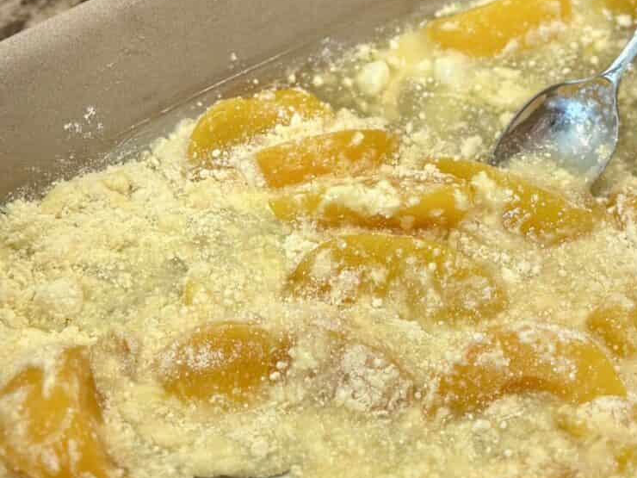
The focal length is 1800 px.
Distance of the metal spoon at 593,101 from the lens? (in m) ~0.503 metres
How far are the metal spoon at 593,101 and the yellow fruit chunk at 399,276 from each other? (in m) ~0.088 metres
What is the distance between the camera and the yellow fruit chunk at 399,276? (in m) ~0.448 metres
Where along the depth axis is point 313,290, counting from the camera? (in m) ~0.447 metres
Please give distance of point 163,36 from point 50,142. (in m) ~0.041 metres
Please estimate how far point 130,209 lies from point 313,290. (in m) ~0.055 metres
What's the distance to point 130,209 from the camera position? (in m) ~0.466 metres
Depth of point 50,142 from the viewer? (in m) ~0.470 metres
